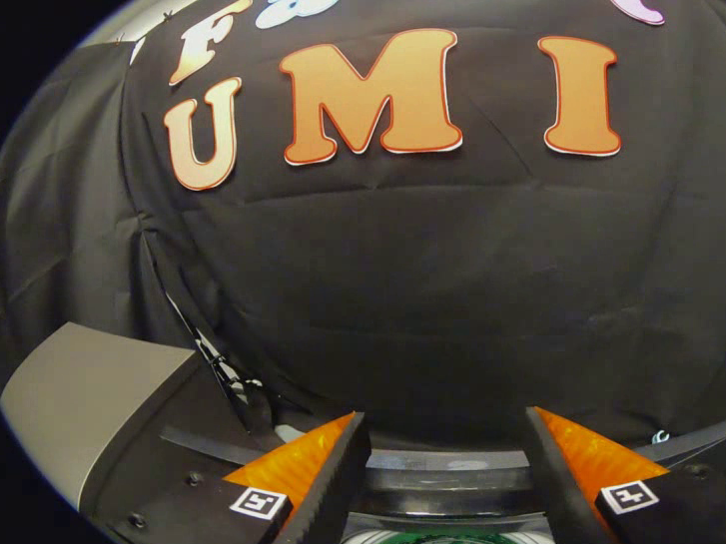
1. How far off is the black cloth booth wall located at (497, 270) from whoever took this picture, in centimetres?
65.5 centimetres from the camera.
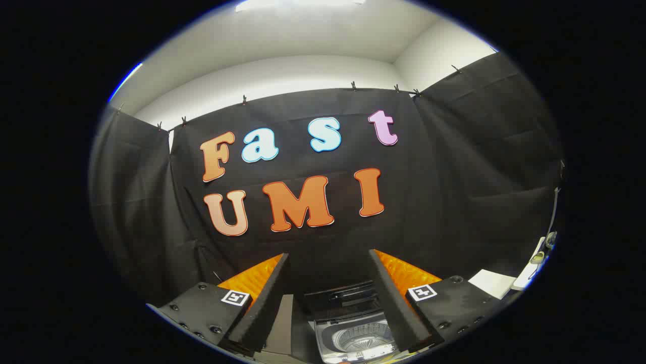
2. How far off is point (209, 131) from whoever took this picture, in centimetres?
92.5 centimetres from the camera.
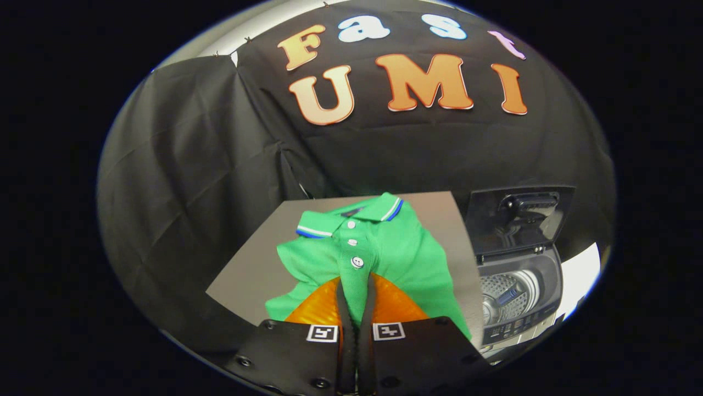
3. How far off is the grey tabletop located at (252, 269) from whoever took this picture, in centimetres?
23.2 centimetres from the camera.
